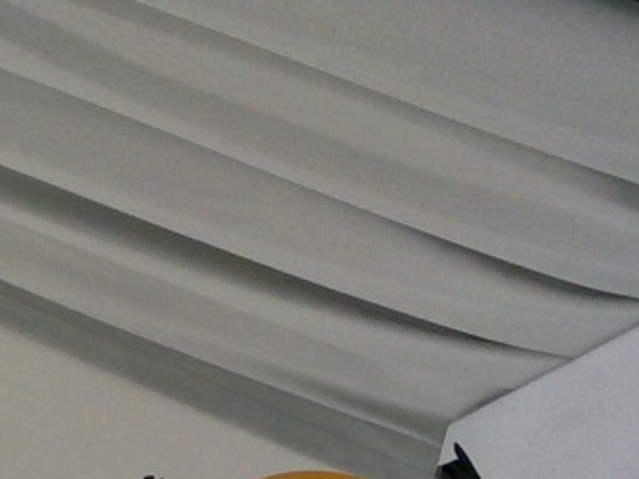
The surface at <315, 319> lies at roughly 0.699 m from the camera.
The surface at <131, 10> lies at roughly 0.403 m from the camera.
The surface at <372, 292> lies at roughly 0.625 m from the camera.
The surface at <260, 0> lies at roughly 0.376 m from the camera.
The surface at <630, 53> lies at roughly 0.376 m from the camera.
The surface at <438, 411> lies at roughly 0.841 m from the camera.
